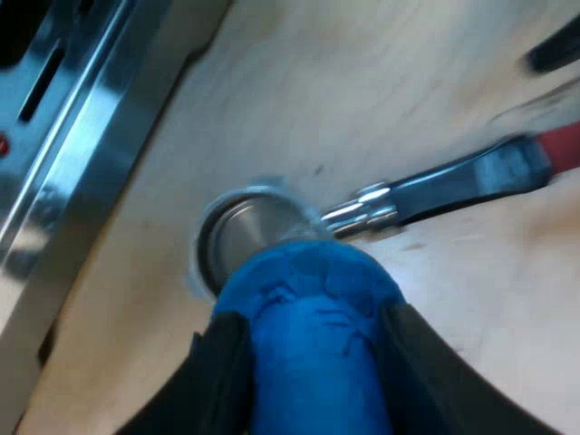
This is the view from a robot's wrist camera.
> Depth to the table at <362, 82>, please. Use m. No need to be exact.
0.27 m
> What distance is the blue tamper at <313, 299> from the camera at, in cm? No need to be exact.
12 cm
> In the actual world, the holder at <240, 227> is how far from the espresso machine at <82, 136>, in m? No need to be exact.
0.08 m
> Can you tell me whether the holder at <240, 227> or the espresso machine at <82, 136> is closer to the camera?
The espresso machine
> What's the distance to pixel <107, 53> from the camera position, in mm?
216 mm
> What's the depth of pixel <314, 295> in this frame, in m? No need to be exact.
0.12 m
